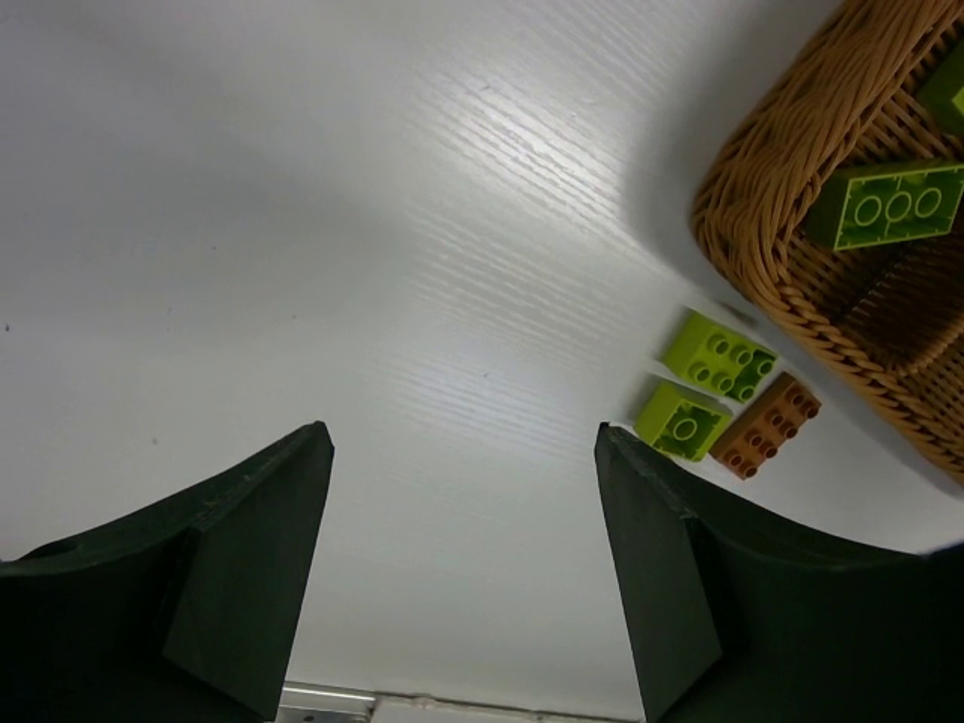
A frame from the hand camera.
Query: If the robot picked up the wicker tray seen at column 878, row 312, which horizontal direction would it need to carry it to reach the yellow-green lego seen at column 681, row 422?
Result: left
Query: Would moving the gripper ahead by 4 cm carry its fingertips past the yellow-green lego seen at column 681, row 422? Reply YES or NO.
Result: NO
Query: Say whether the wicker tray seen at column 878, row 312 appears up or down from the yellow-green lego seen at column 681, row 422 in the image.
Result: up
